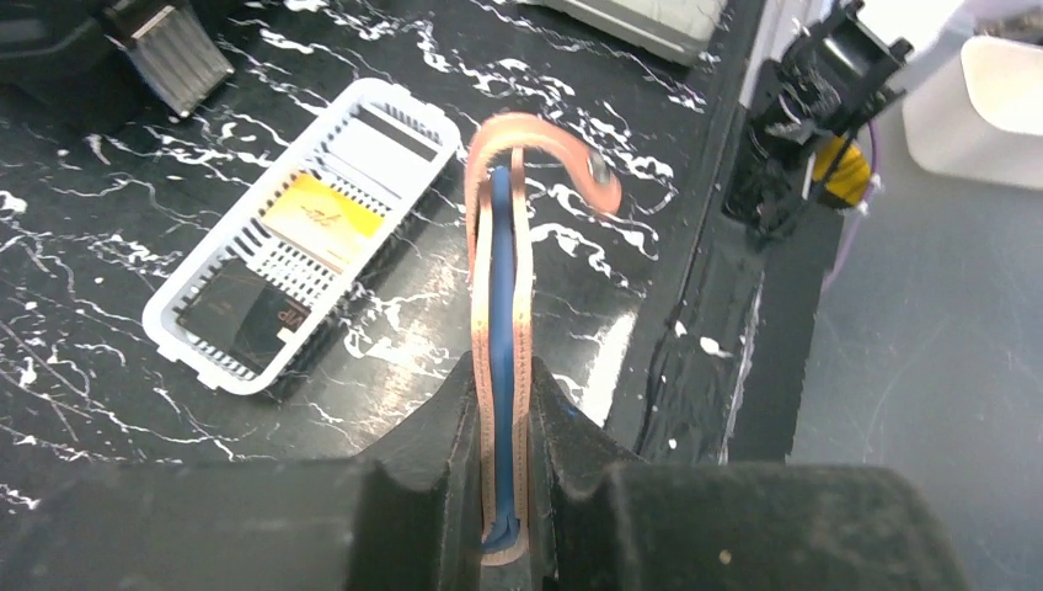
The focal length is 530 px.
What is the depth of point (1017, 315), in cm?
49.8
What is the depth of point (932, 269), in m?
0.50
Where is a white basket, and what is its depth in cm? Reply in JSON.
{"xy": [367, 171], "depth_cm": 45.0}
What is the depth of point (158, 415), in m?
0.39
